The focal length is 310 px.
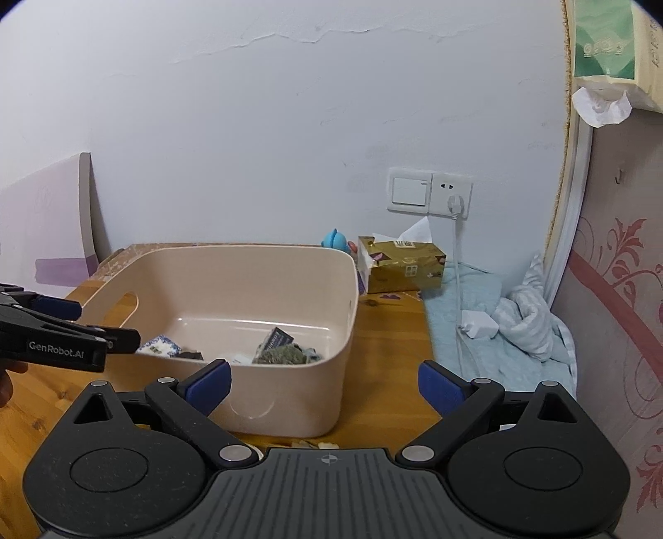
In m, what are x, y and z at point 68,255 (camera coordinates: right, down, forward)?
(-0.756, -0.109, 0.661)

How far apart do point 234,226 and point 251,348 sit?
1.251 ft

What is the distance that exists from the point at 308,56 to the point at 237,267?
430 millimetres

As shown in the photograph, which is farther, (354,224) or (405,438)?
(354,224)

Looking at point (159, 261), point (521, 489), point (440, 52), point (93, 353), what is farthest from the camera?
point (440, 52)

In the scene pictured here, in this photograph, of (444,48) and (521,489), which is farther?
(444,48)

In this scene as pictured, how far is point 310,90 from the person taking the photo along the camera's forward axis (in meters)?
0.50

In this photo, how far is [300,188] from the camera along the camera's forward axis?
613 mm

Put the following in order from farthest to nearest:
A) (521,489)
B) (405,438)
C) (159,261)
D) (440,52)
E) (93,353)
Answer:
1. (440,52)
2. (159,261)
3. (405,438)
4. (93,353)
5. (521,489)

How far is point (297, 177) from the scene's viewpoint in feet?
1.98

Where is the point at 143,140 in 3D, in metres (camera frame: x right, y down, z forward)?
(-0.441, -0.363, 0.579)

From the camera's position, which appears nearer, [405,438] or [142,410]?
[142,410]

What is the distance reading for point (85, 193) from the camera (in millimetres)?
620

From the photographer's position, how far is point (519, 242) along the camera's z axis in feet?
1.97

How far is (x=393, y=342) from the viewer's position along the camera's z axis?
40.5 cm

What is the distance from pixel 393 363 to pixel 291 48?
0.58 m

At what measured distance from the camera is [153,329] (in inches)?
15.43

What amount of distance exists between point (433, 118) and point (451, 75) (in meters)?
0.10

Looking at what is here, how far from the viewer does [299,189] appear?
2.016ft

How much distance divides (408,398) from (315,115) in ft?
1.69

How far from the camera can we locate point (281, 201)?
63.3 cm

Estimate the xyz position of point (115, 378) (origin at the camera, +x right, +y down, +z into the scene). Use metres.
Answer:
(-0.206, 0.083, 0.240)

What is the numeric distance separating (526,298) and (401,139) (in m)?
0.38
